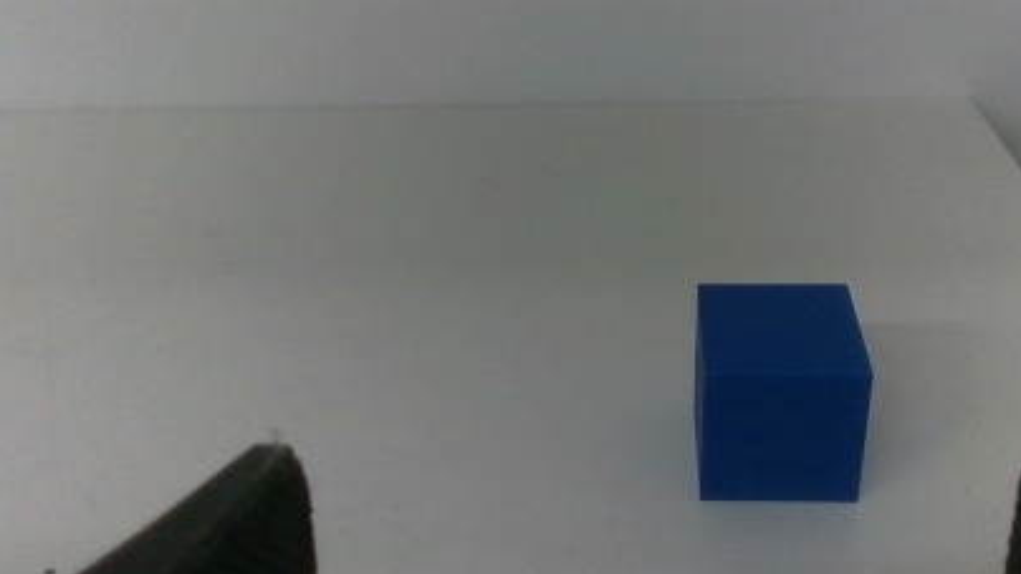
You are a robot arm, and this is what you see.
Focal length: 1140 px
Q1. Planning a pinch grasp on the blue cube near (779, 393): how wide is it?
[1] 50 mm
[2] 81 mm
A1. [1]

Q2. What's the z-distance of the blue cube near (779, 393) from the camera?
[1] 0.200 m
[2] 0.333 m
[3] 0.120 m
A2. [2]

